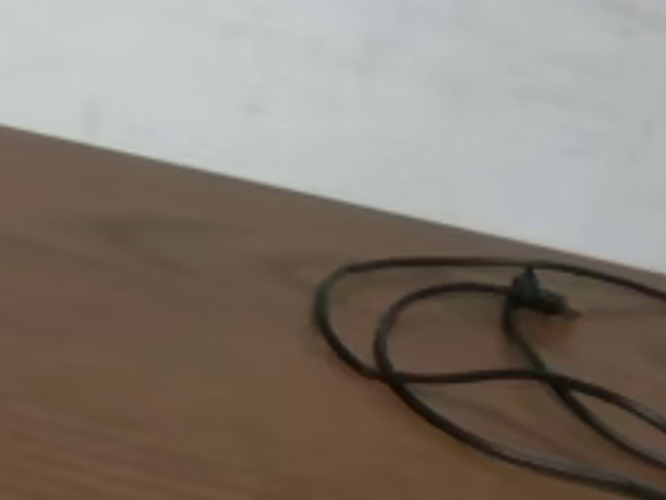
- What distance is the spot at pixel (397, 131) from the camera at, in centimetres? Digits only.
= 61.6
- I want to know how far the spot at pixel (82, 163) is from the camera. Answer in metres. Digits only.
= 0.583
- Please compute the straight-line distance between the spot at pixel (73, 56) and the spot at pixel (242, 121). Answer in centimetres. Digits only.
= 10.2
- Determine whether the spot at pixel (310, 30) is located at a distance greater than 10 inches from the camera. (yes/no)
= yes
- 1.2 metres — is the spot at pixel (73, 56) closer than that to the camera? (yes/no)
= yes
